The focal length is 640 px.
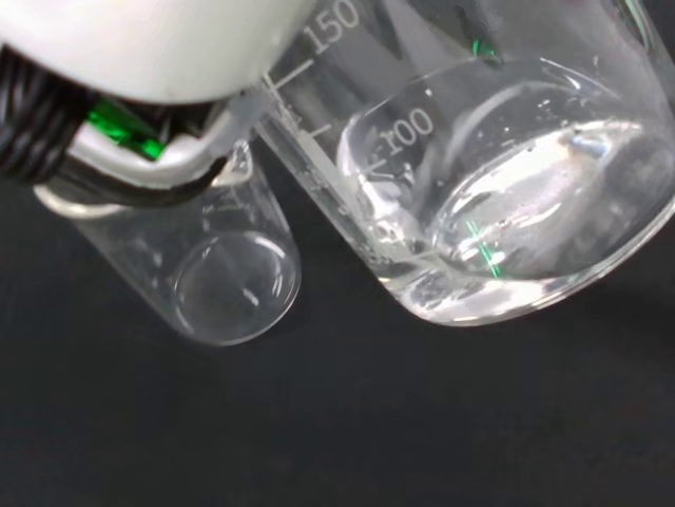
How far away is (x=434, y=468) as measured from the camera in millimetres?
227

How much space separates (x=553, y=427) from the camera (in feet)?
0.75

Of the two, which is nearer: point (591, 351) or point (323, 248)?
point (591, 351)

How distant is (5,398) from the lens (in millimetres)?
280

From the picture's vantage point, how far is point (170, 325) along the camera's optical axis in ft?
0.93

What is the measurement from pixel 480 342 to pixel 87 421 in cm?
16.2

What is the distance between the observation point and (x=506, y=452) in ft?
0.74

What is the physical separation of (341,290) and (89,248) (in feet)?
0.43

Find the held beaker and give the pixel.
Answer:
(497, 202)

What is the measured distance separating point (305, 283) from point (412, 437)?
83 millimetres

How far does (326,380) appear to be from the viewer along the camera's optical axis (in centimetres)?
25.5

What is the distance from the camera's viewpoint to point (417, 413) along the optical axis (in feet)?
0.79

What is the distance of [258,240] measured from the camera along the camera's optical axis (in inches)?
11.78

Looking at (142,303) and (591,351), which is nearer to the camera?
(591,351)

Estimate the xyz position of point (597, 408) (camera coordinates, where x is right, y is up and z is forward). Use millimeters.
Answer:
(90, -54, 229)

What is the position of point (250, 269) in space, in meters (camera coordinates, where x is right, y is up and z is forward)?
(-0.041, -0.007, 0.292)

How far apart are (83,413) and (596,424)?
199mm
